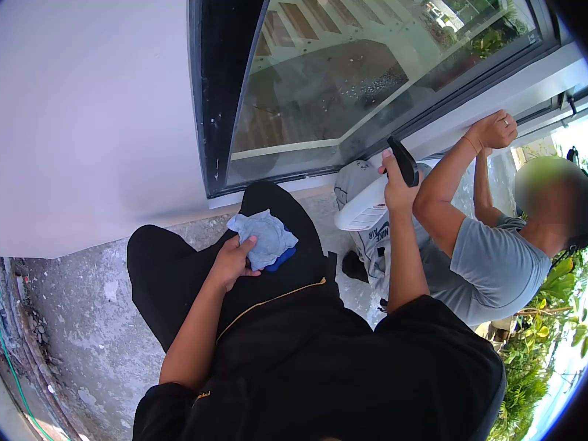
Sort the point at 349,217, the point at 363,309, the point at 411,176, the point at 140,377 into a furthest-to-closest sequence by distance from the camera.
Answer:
1. the point at 363,309
2. the point at 140,377
3. the point at 349,217
4. the point at 411,176

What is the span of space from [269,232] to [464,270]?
0.413 meters

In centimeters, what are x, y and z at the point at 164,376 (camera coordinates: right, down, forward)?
(-22.7, 29.0, 29.0)

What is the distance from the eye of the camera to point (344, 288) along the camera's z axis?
2.923 feet

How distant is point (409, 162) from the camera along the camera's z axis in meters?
0.330

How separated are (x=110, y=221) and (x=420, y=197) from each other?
0.957 metres

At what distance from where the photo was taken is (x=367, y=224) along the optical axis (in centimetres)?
52.3

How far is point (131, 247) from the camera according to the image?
0.417 metres

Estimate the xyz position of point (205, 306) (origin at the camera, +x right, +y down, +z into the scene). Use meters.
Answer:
(-0.153, 0.153, 0.356)

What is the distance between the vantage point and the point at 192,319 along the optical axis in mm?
343

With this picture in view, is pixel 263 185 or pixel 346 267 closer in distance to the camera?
pixel 263 185

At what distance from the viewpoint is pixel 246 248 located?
17.03 inches

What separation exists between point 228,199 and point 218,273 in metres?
0.304

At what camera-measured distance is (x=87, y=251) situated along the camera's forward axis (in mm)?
571

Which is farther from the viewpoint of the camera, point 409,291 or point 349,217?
point 349,217

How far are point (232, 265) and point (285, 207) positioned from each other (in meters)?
0.259

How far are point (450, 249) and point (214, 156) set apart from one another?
1.517 feet

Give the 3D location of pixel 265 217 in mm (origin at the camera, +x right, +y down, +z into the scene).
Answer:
(-63, -6, 505)

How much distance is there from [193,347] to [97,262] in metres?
0.605

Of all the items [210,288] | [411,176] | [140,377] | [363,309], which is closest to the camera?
[411,176]

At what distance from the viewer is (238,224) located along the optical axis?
46.2cm

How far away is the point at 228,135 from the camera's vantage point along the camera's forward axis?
0.985 feet
